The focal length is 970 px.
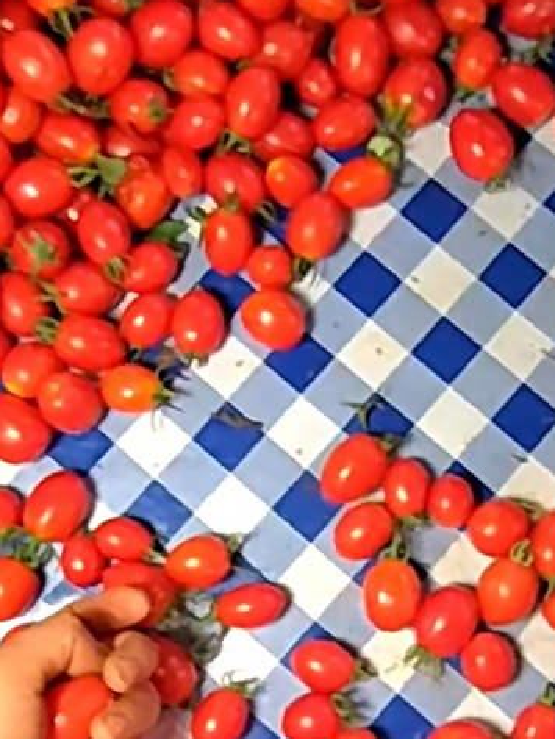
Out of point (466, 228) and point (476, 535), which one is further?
point (466, 228)

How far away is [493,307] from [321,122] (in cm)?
12.0

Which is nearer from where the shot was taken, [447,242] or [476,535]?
[476,535]

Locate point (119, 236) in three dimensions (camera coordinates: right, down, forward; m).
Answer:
(-0.071, -0.059, 0.458)

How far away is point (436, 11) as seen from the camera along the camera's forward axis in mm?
492

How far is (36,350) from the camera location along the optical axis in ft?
1.48

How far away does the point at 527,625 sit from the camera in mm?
424

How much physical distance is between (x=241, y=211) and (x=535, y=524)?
0.20 metres

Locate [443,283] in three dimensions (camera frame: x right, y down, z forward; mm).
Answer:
(80, -40, 470)

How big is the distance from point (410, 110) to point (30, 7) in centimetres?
17.4

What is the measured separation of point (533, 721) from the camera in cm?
40.4

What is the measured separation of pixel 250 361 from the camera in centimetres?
46.4

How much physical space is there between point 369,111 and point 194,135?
0.09m

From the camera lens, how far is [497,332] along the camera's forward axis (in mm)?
463

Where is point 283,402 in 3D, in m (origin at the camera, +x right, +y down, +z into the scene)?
(0.003, 0.016, 0.459)

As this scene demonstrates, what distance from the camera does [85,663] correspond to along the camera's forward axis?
364mm

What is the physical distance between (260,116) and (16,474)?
7.82 inches

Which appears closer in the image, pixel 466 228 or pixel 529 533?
pixel 529 533

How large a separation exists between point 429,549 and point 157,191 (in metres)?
0.21

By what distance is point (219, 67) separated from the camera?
1.524ft

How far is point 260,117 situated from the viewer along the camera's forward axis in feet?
1.51
